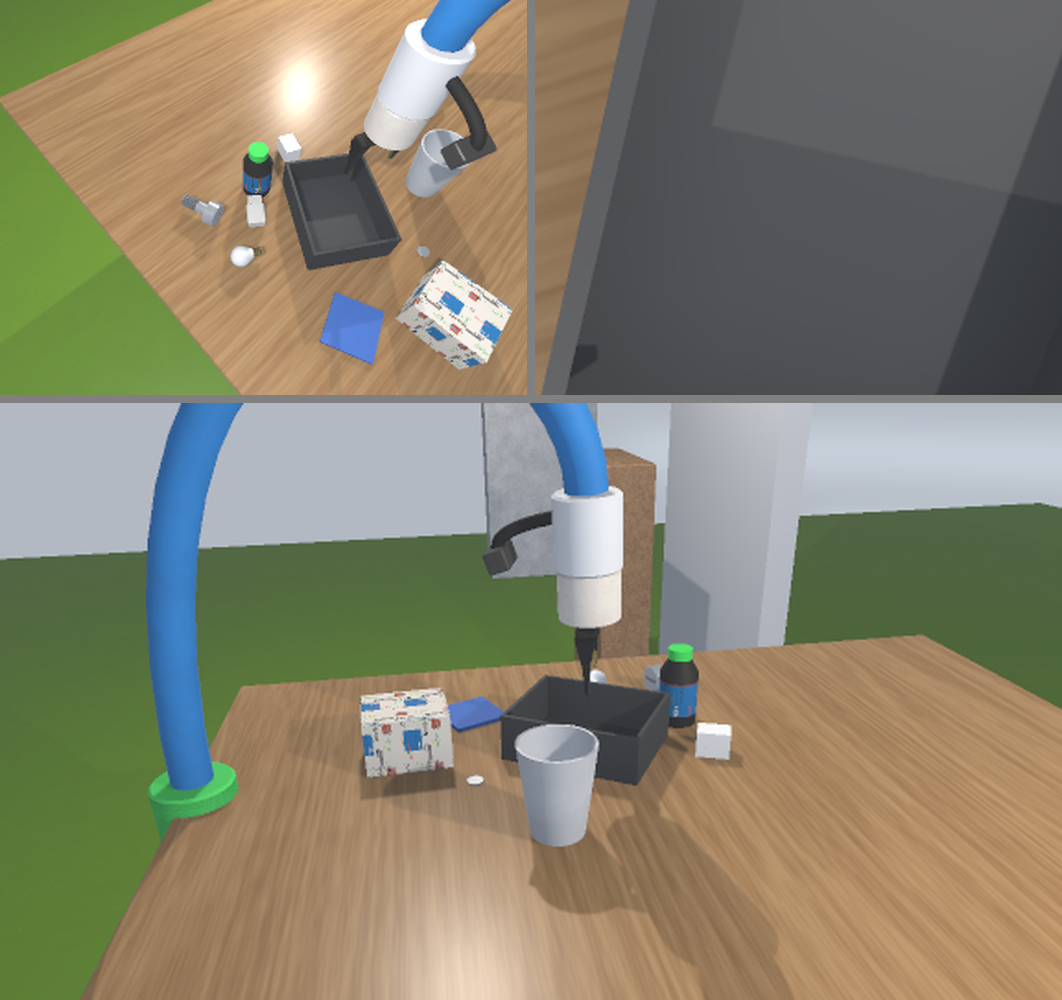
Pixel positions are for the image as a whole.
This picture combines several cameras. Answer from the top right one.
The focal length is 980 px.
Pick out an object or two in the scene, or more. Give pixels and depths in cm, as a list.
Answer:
- bin (914, 188): 24.8 cm

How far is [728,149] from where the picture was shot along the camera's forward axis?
23.9cm

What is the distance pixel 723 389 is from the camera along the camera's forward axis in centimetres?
26.3

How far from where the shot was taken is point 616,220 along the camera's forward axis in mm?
242

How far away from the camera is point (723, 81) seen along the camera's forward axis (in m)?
0.232

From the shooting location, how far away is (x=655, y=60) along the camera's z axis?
22.8cm

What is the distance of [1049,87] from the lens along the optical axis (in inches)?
9.57
